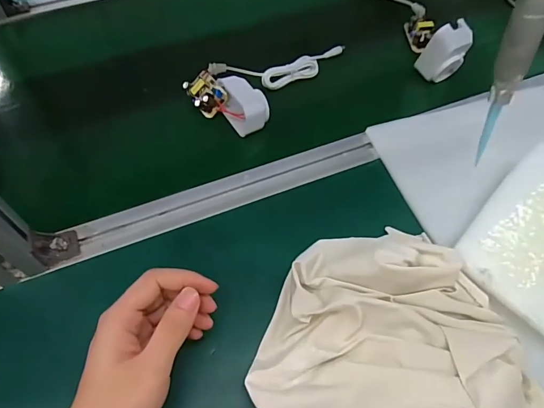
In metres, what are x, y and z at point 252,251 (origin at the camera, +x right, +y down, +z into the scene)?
(-0.021, 0.049, 0.397)

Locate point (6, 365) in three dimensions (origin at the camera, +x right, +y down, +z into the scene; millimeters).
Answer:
(-279, 169, 392)

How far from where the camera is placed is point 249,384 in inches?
11.21

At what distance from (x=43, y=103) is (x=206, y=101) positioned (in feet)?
1.312

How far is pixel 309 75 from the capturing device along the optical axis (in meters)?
0.510

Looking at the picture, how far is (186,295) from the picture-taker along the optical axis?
0.272 meters

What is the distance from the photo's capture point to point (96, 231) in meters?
0.372

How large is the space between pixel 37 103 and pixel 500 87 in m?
0.703

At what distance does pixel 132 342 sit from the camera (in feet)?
0.839

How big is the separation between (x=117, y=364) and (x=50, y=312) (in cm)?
18.4

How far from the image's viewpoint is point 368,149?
0.444 metres

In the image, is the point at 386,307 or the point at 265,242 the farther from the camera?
the point at 265,242

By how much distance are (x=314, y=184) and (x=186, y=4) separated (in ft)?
1.543

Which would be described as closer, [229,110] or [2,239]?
[2,239]

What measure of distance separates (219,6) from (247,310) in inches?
22.27

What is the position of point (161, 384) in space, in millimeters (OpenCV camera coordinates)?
(-72, 117, 247)

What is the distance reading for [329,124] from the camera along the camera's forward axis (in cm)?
56.2

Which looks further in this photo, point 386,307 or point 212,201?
point 212,201

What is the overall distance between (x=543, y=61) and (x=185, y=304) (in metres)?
0.613

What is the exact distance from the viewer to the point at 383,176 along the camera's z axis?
1.405 ft

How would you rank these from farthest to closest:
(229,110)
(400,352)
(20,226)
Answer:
(229,110), (20,226), (400,352)

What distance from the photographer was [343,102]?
0.569 meters

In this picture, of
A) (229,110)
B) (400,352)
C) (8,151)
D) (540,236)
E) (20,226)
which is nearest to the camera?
(400,352)
